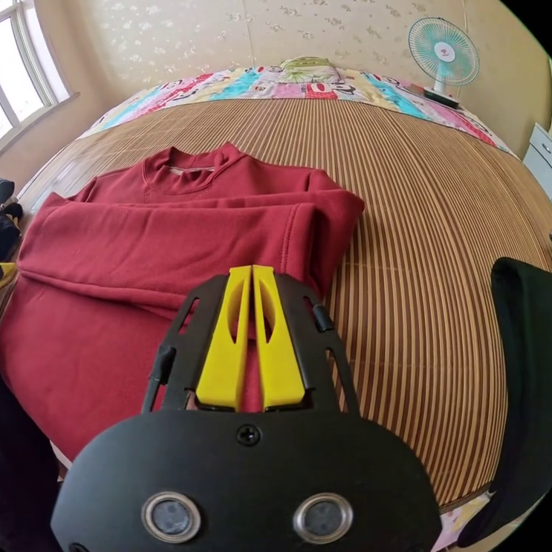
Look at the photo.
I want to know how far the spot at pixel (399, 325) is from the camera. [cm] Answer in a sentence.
Looking through the camera, the spot at pixel (399, 325) is about 19.5 cm away.

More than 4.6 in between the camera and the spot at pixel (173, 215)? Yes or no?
Yes.

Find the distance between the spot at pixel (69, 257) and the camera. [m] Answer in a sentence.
In camera coordinates, the spot at pixel (69, 257) has a depth of 0.230 m.

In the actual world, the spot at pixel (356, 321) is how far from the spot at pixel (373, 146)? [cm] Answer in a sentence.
The real-world distance between the spot at pixel (356, 321) and the spot at pixel (373, 146) is approximately 39.8 cm.

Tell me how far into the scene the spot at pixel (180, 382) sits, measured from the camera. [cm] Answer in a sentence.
The estimated depth of the spot at pixel (180, 382) from the camera is 5.8 cm.

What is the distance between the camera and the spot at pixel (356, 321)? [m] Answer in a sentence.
The spot at pixel (356, 321) appears at a camera distance of 0.199 m.

